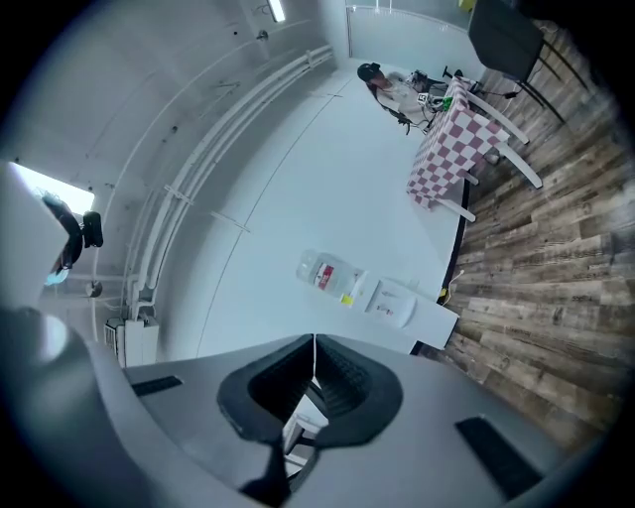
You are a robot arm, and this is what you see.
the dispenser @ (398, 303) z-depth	98 centimeters
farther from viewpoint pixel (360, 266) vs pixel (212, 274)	pixel (212, 274)
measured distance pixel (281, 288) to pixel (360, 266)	76 centimeters
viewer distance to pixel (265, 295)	141 centimeters
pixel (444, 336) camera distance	85 centimeters
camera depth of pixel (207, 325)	149 centimeters
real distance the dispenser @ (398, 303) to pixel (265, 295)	117 centimeters
